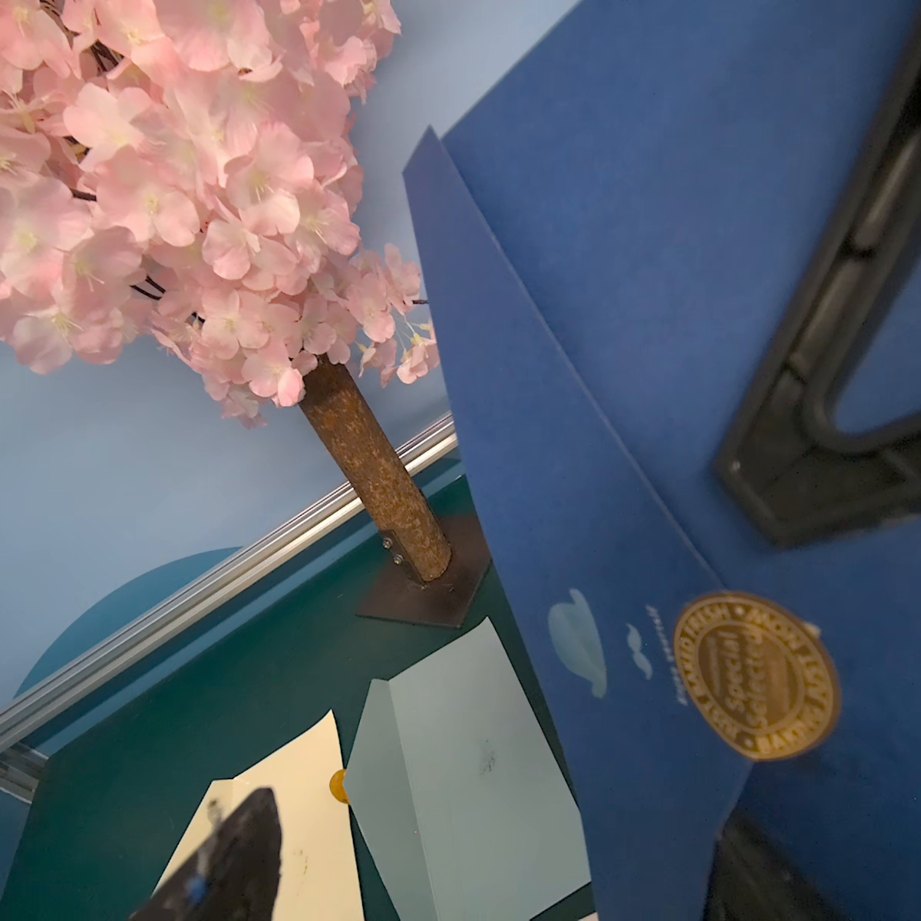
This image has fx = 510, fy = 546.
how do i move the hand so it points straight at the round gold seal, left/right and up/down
right 0.037 metres and up 0.037 metres
